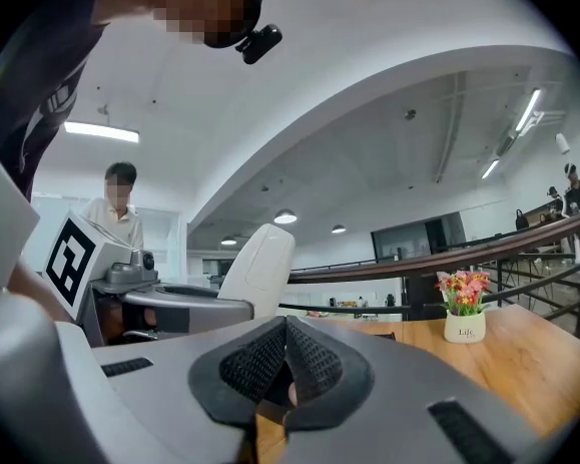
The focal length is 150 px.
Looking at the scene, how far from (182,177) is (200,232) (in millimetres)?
3520

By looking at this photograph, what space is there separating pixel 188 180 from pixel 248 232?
378.6 centimetres

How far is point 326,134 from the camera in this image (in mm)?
2821

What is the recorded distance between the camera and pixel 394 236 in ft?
18.64

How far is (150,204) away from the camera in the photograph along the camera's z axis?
8.600 feet

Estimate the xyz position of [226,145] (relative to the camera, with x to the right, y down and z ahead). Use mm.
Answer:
(-1026, -1432, 2211)

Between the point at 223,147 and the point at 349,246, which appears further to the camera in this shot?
the point at 349,246

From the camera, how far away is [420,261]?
1.870 ft

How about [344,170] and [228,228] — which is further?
[228,228]

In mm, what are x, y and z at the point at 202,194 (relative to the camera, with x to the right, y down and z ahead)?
(-1694, -740, 2678)

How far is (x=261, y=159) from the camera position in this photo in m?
1.65

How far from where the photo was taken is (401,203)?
16.540 ft

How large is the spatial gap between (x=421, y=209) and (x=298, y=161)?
4.87 meters

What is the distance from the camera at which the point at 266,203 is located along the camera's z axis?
17.127ft

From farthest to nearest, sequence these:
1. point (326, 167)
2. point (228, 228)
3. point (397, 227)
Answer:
point (228, 228), point (397, 227), point (326, 167)

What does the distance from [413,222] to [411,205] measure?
0.65 meters

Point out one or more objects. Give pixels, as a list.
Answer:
- remote control [255,270]

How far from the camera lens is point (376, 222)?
568.1 centimetres
